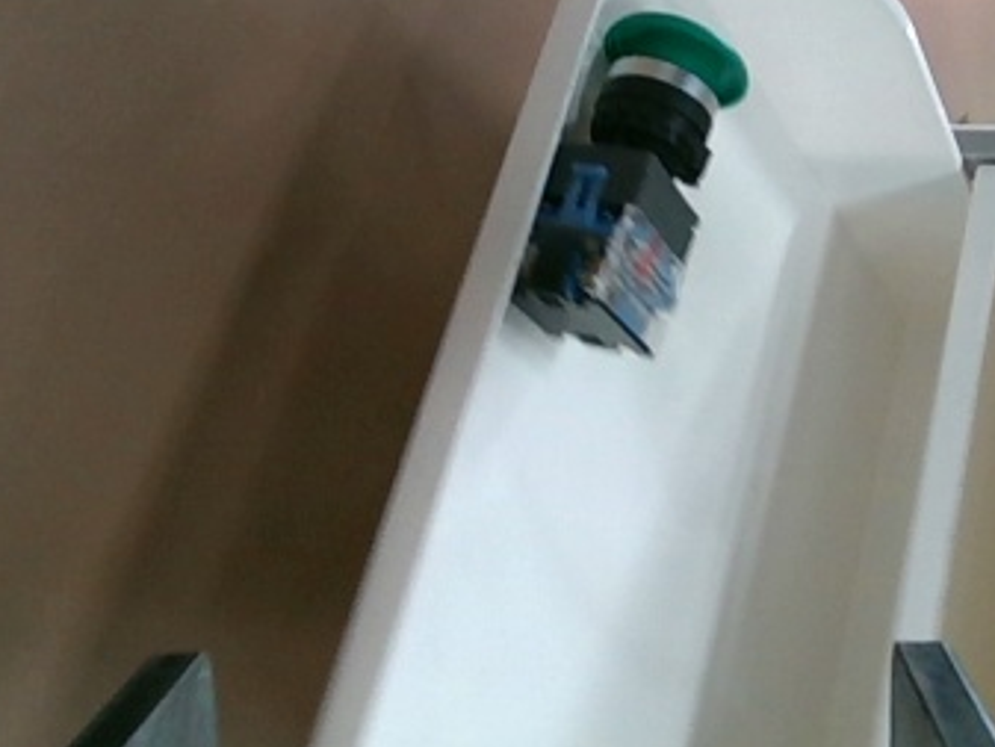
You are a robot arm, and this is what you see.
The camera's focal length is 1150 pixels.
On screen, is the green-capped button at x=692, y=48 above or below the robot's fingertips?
above
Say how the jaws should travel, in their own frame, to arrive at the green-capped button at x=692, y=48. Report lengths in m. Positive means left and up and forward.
(-0.026, 0.100, 0.139)
